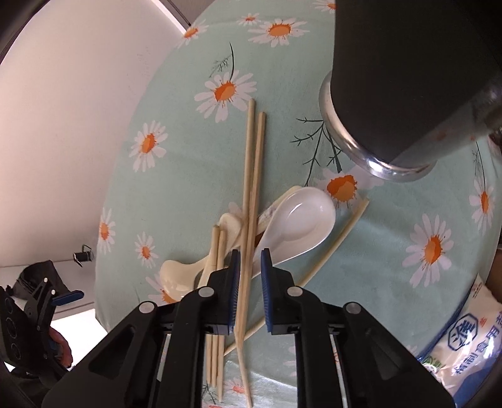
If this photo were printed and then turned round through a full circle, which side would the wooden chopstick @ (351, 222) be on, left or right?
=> right
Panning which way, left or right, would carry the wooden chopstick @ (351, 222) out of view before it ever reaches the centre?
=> left
